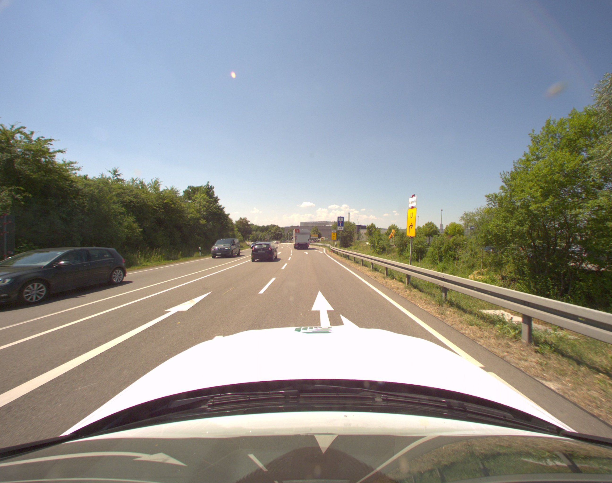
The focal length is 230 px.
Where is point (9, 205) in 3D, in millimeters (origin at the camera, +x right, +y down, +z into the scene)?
(-13733, -1575, 10465)

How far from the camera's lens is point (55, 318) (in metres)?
4.79

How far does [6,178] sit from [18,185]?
0.46 meters

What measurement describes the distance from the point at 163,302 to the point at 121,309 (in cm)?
89

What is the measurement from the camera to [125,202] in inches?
738

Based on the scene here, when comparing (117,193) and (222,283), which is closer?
(222,283)

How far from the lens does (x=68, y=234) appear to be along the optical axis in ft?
43.9

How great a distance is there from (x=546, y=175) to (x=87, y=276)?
1710 cm

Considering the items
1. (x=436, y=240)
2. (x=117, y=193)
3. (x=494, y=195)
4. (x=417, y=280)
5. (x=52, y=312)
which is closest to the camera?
(x=52, y=312)

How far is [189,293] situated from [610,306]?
1887 centimetres

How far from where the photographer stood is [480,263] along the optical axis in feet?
66.8

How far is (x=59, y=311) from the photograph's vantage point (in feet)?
17.2

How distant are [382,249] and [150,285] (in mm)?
37775

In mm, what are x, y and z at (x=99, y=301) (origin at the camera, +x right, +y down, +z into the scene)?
(-5523, 1606, 6012)

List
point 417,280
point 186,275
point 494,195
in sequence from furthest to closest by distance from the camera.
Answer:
point 494,195 → point 186,275 → point 417,280

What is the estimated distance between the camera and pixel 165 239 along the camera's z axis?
23.5m

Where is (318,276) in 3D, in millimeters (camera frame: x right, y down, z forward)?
(343, 1533, 9717)

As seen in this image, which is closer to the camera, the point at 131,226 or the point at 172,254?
the point at 131,226

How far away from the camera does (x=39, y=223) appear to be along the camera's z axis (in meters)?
11.9

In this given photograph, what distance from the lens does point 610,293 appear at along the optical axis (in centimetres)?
1024

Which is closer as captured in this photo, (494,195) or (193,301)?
(193,301)

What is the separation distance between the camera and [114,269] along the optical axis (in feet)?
27.5

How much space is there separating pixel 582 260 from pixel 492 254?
4.94 meters
